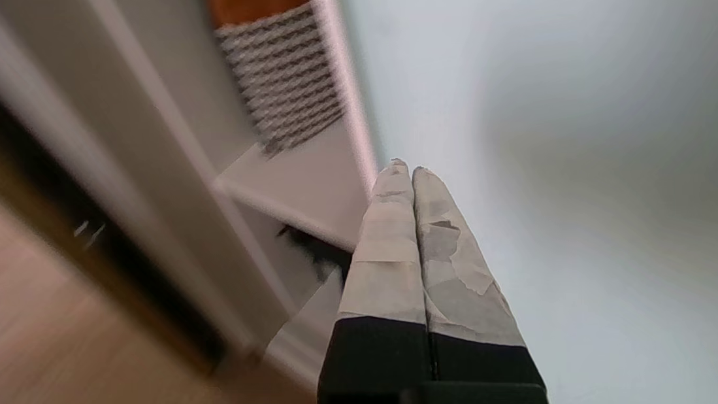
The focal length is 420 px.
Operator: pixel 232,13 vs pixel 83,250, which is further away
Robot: Of the pair pixel 232,13 and pixel 83,250, the one farther out is pixel 83,250.
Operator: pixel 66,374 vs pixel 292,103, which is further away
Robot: Of the pair pixel 66,374 and pixel 292,103, the one farther out is pixel 66,374.
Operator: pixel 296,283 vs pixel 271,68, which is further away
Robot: Of the pair pixel 296,283 and pixel 271,68, the one farther out is pixel 296,283.
